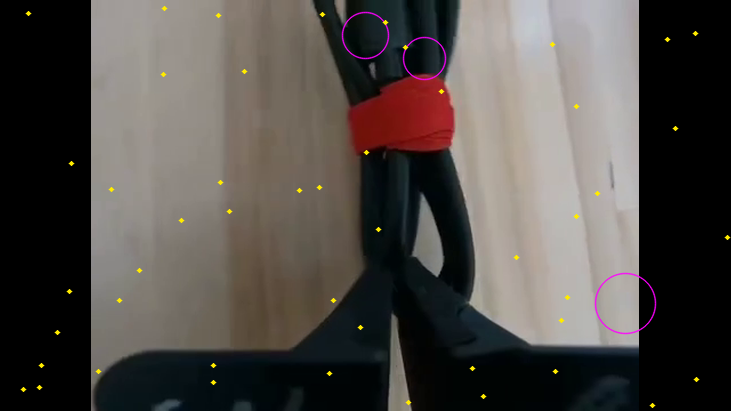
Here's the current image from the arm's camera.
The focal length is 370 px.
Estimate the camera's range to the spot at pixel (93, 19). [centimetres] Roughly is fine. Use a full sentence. From the lens, the spot at pixel (93, 19) is about 10 centimetres away.
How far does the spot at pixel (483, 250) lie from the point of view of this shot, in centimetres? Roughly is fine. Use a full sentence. In this image, the depth of the spot at pixel (483, 250) is roughly 14 centimetres.
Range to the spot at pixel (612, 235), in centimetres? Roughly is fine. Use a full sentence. In camera coordinates, the spot at pixel (612, 235) has a depth of 17 centimetres.
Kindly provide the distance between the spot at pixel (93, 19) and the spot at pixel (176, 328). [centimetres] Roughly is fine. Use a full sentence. The spot at pixel (93, 19) and the spot at pixel (176, 328) sit about 9 centimetres from each other.
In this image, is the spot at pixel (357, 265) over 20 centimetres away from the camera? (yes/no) No.
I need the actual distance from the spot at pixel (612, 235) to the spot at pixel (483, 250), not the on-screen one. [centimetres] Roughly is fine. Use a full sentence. The vector from the spot at pixel (612, 235) to the spot at pixel (483, 250) has a length of 7 centimetres.
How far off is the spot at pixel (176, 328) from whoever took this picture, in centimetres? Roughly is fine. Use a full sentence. The camera depth at the spot at pixel (176, 328) is 10 centimetres.
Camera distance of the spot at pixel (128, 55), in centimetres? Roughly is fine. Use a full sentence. The camera depth at the spot at pixel (128, 55) is 10 centimetres.
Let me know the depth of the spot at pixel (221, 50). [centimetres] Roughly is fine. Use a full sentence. From where the picture was taken, the spot at pixel (221, 50) is about 11 centimetres away.
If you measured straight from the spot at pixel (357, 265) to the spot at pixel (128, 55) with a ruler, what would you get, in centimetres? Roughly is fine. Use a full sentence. The straight-line distance between the spot at pixel (357, 265) and the spot at pixel (128, 55) is 9 centimetres.
